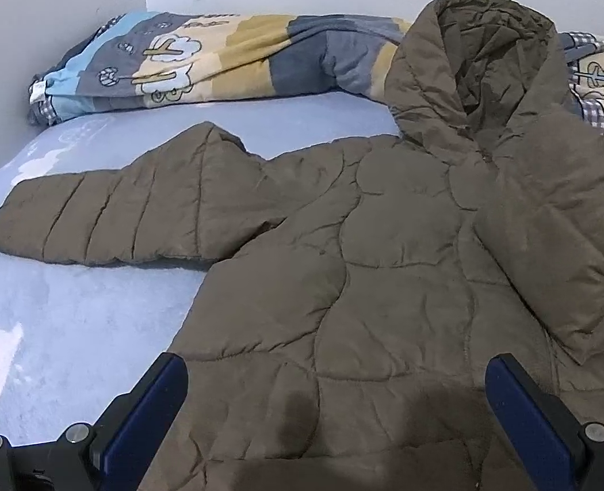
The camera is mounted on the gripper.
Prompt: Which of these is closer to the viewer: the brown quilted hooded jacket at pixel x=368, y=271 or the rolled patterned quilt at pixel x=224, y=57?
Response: brown quilted hooded jacket

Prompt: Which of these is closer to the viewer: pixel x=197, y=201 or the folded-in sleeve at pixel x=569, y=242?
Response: folded-in sleeve at pixel x=569, y=242

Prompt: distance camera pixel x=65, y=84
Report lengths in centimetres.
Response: 57.5

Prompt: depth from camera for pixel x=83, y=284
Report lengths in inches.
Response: 11.6

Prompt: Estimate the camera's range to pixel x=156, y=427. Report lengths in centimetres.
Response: 8.4

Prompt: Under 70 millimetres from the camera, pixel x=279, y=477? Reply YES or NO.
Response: NO

